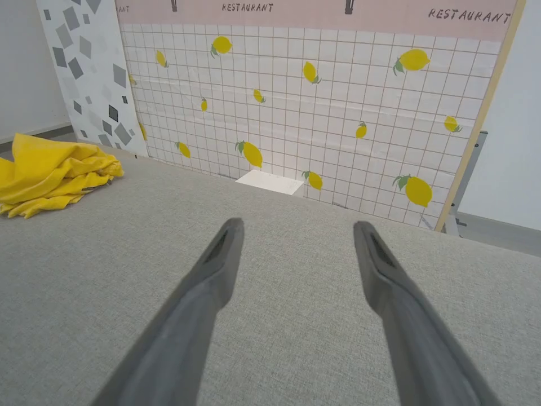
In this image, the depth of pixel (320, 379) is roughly 207 mm.
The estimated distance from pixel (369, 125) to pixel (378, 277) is 813 mm.
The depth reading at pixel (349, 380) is 204 mm.
